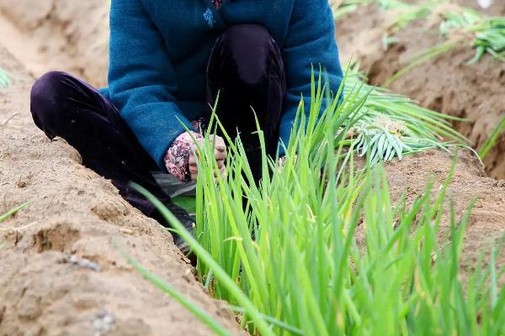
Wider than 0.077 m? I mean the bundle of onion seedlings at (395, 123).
yep

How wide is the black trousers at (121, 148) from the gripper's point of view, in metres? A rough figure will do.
0.5 m

